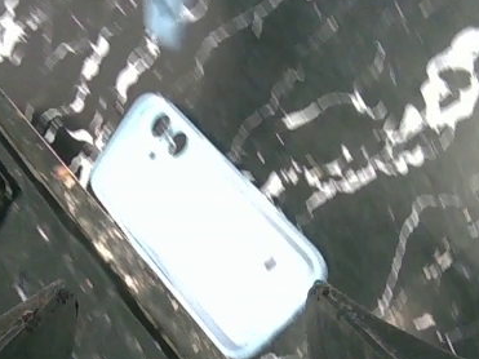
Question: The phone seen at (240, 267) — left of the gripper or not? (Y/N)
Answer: N

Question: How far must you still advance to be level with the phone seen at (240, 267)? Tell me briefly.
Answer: Close to 81 mm.

